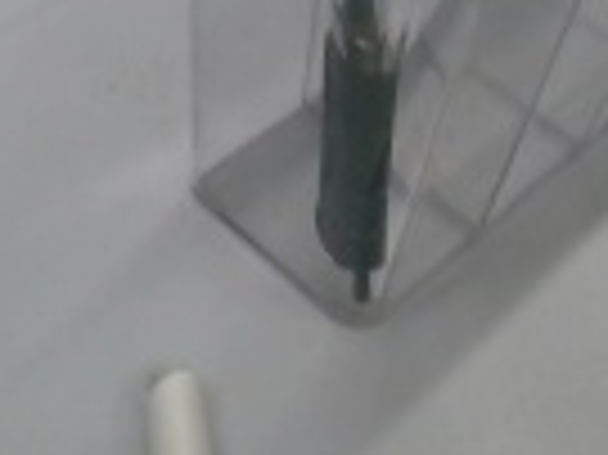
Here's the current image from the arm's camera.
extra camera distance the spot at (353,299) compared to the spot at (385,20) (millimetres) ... 61
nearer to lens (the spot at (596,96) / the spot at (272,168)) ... spot at (272,168)
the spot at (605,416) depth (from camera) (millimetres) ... 216
